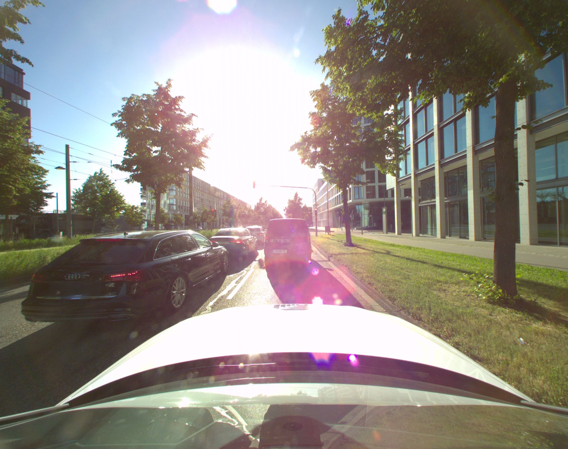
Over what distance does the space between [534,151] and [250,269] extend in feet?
59.6

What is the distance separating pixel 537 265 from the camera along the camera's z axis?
23.8ft

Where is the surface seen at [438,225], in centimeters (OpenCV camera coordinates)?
(1467, 25, 2072)

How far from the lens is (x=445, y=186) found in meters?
20.4

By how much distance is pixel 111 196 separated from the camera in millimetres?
23178

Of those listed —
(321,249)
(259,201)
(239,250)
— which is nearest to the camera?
(239,250)

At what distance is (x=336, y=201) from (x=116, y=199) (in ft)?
183

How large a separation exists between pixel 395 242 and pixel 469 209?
6150 mm

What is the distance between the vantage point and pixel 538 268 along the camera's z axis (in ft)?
22.9

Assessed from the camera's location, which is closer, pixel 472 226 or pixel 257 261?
pixel 257 261

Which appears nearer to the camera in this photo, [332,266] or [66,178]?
[332,266]

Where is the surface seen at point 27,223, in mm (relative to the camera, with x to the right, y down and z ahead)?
(-34161, 66, 27840)

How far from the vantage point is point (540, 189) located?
13957 millimetres

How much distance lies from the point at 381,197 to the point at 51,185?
182 feet

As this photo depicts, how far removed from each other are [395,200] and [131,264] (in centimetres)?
3117

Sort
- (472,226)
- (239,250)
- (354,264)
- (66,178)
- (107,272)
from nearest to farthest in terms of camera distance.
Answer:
(107,272)
(354,264)
(239,250)
(472,226)
(66,178)

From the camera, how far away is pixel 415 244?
15.9 meters

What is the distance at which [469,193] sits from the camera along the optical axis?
55.9ft

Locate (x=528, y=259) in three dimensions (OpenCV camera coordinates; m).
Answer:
(9.68, 1.43, 8.54)

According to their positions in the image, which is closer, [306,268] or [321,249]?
[306,268]

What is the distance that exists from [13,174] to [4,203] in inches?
535

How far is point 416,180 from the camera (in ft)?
80.4

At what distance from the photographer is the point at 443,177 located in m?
20.4
